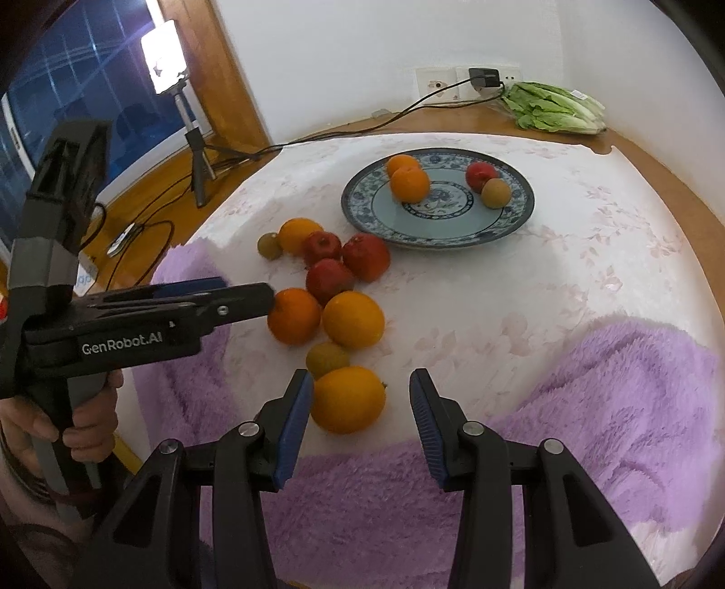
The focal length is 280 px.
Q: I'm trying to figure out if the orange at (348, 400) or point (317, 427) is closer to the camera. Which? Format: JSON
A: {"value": "orange at (348, 400)"}
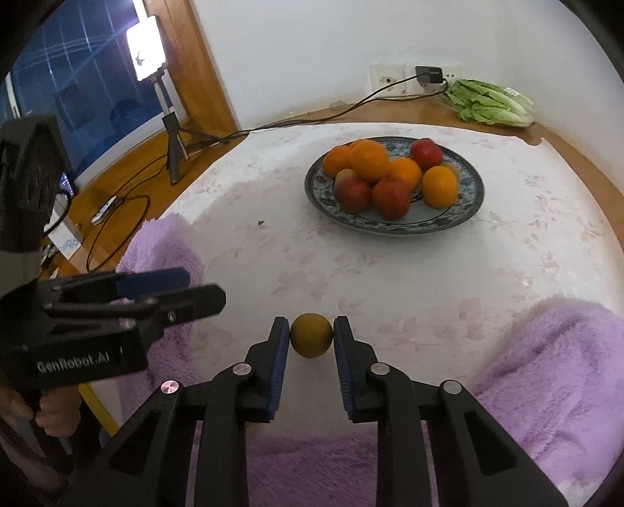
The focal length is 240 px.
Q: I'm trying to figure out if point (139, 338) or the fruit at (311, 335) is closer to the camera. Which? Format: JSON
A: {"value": "point (139, 338)"}
